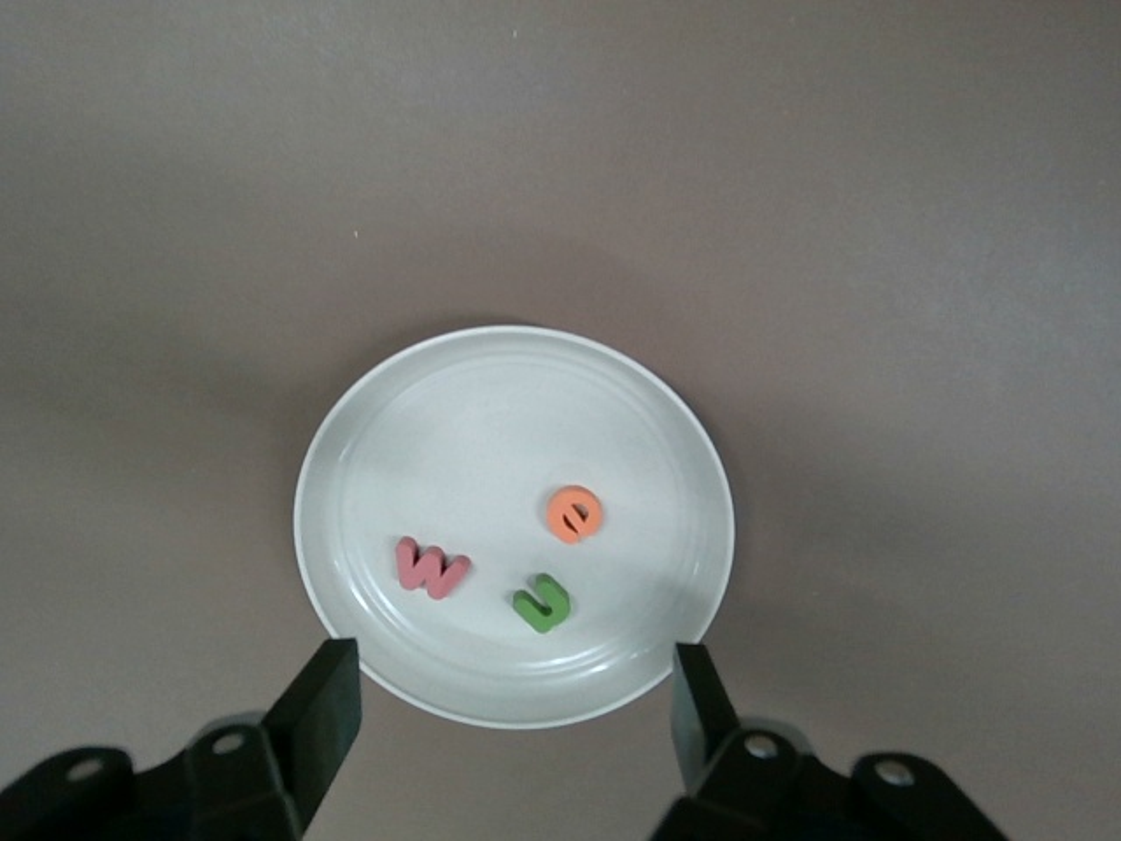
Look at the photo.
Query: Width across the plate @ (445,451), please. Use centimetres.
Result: 19.8
